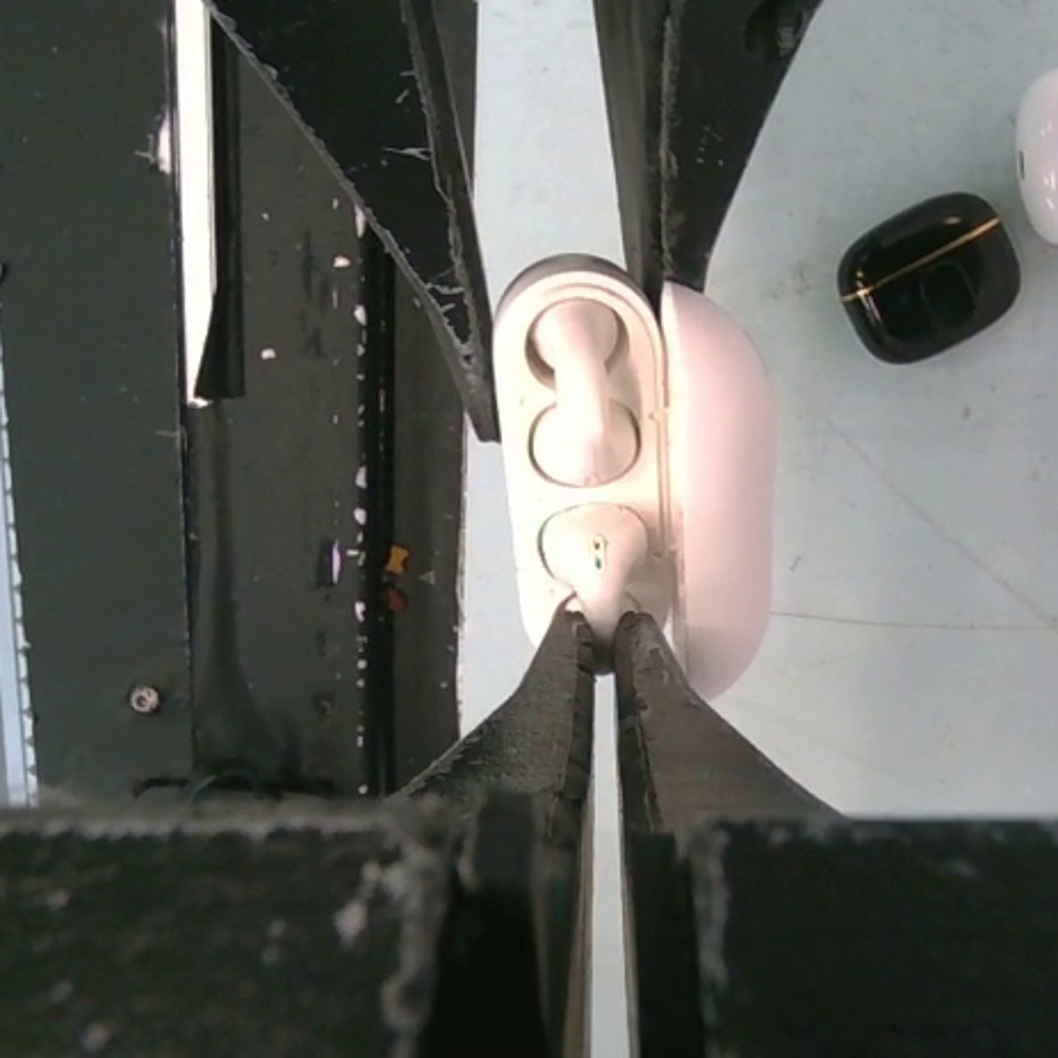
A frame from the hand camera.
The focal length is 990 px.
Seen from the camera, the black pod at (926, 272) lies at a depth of 0.30 meters.
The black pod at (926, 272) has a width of 0.05 meters.
